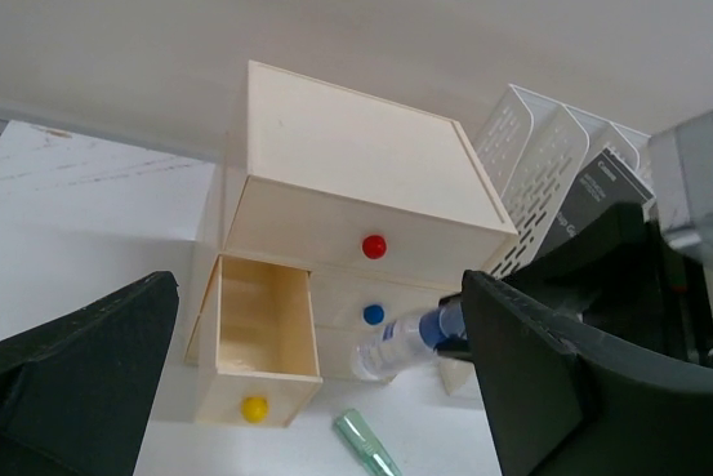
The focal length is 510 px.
Taking error as where the robot ended minus where it should be, in image x increasing rightward: if it should be at the yellow knob but ended at the bottle located at (406, 341), is the error positive or negative?
positive
To guide a person at the camera from the bottle located at (406, 341) to the yellow knob, do I say go right or left?
left
